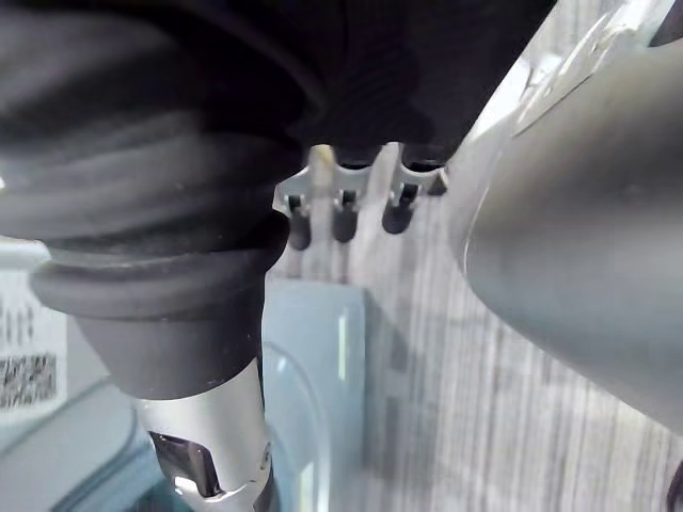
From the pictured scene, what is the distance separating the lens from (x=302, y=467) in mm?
346

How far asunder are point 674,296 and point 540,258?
5.0 cm

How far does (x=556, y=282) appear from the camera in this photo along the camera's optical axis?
5.31 inches

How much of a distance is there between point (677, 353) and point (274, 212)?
13.2 cm

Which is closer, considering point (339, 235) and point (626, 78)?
point (626, 78)

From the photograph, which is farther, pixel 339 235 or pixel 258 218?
pixel 339 235

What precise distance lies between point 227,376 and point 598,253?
13.1 cm

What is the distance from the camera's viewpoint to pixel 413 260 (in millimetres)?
646

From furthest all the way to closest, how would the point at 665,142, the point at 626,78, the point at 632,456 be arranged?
the point at 632,456 > the point at 626,78 > the point at 665,142

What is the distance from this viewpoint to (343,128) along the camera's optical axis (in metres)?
0.079

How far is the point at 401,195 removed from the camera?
15.6 centimetres

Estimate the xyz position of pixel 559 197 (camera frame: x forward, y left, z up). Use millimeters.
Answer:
(134, -95, 30)

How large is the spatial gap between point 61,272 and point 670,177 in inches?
6.20

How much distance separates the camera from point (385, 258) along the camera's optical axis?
667mm

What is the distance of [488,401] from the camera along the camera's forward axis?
59.7 cm

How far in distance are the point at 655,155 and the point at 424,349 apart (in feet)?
1.897

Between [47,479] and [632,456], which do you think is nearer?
[47,479]

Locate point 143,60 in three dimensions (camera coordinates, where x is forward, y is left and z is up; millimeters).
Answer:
(40, 23, 26)

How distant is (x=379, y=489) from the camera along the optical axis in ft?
2.182

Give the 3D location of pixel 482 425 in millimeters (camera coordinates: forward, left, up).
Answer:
(600, -280, -291)

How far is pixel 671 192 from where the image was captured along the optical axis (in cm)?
9.6

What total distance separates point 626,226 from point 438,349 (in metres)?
0.561

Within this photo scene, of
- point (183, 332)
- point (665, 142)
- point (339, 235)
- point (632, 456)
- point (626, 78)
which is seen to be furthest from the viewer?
point (632, 456)
